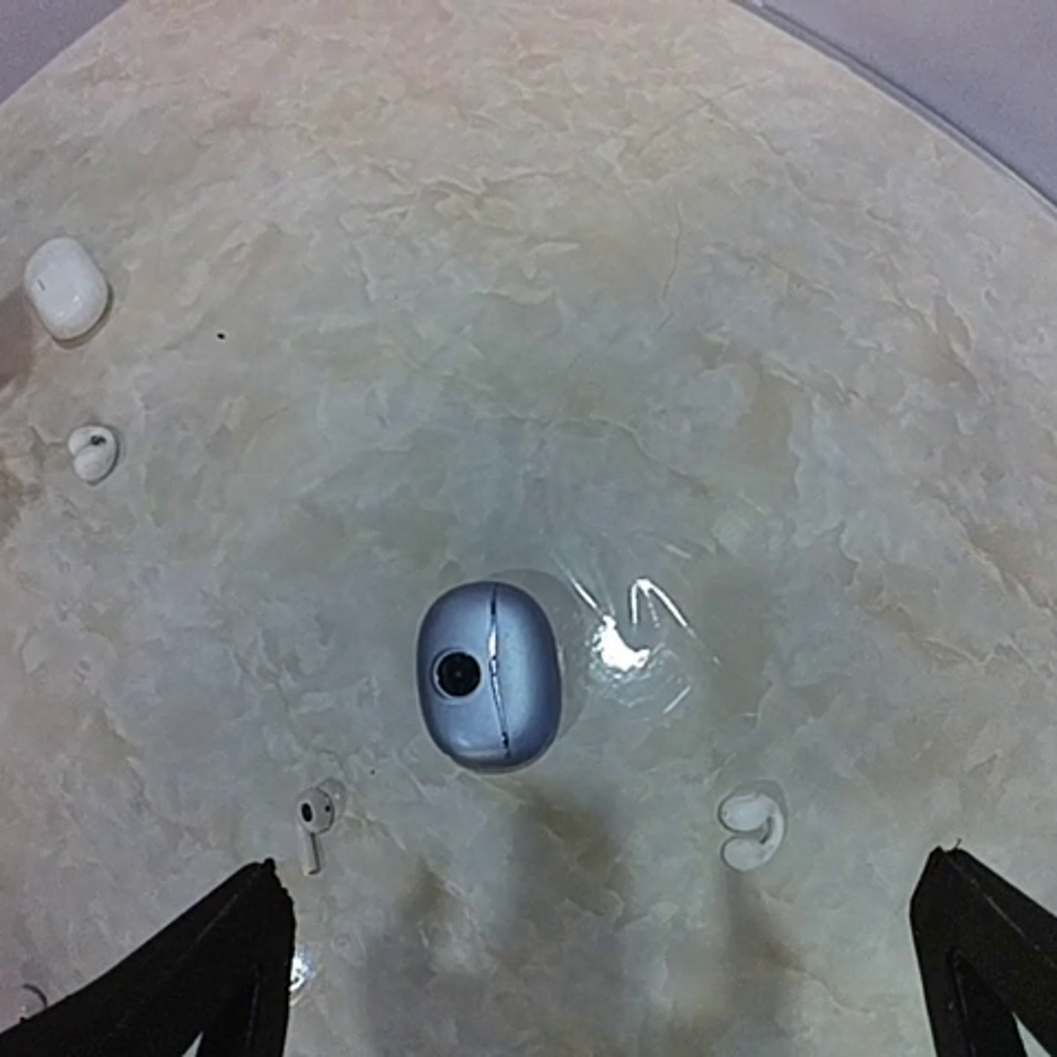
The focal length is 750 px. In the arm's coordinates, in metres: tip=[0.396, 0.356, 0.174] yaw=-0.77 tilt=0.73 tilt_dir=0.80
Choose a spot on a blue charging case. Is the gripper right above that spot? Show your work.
Blue charging case: pixel (487, 672)
Where the gripper would land: (605, 813)
Error right in the image ≈ -0.037 m
Error up in the image ≈ 0.048 m
Image right, in the arm's axes = (cos(yaw), sin(yaw)) = (cos(-0.77), sin(-0.77)) = (0.718, -0.696)
Image up, in the arm's axes = (-sin(yaw), cos(yaw)) = (0.696, 0.718)
Move = error right · image right + error up · image up = -0.037 · (0.718, -0.696) + 0.048 · (0.696, 0.718) = (0.007, 0.060) m
New position = tip + move = (0.396, 0.356) + (0.007, 0.060) = (0.403, 0.416) m
Length of the move = √(0.007² + 0.060²) = 0.060 m
Lined up (within 0.02 m)? 0.060 ≥ 0.02, so no
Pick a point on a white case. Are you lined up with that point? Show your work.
White case: pixel (67, 289)
Where the gripper would land: (605, 813)
Error right in the image ≈ -0.254 m
Error up in the image ≈ 0.222 m
Image right, in the arm's axes = (cos(yaw), sin(yaw)) = (cos(-0.77), sin(-0.77)) = (0.718, -0.696)
Image up, in the arm's axes = (-sin(yaw), cos(yaw)) = (0.696, 0.718)
Move = error right · image right + error up · image up = -0.254 · (0.718, -0.696) + 0.222 · (0.696, 0.718) = (-0.028, 0.336) m
New position = tip + move = (0.396, 0.356) + (-0.028, 0.336) = (0.368, 0.692) m
Length of the move = √((-0.028)² + 0.336²) = 0.337 m
Lined up (within 0.02 m)? 0.337 ≥ 0.02, so no
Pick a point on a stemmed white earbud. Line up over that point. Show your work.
Stemmed white earbud: pixel (311, 818)
Where the gripper would land: (605, 813)
Error right in the image ≈ -0.108 m
Error up in the image ≈ -0.004 m
Image right, in the arm's axes = (cos(yaw), sin(yaw)) = (cos(-0.77), sin(-0.77)) = (0.718, -0.696)
Image up, in the arm's axes = (-sin(yaw), cos(yaw)) = (0.696, 0.718)
Move = error right · image right + error up · image up = -0.108 · (0.718, -0.696) + (-0.004) · (0.696, 0.718) = (-0.080, 0.072) m
New position = tip + move = (0.396, 0.356) + (-0.080, 0.072) = (0.316, 0.428) m
Length of the move = √((-0.080)² + 0.072²) = 0.108 m
Lined up before the move (within 0.02 m)? 0.108 ≥ 0.02, so no
